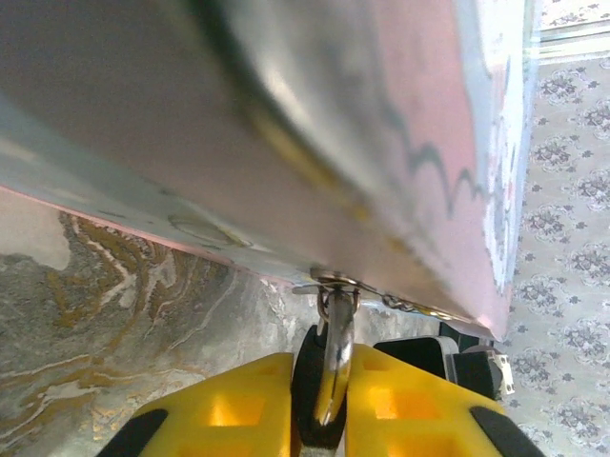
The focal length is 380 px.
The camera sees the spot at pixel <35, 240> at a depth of 7.0 centimeters.
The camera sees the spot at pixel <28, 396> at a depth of 7.2 centimeters.
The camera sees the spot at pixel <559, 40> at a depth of 61.3 centimeters.
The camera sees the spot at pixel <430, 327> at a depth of 36.9 centimeters.
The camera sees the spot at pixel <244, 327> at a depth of 12.6 centimeters.
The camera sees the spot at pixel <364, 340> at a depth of 22.1 centimeters.
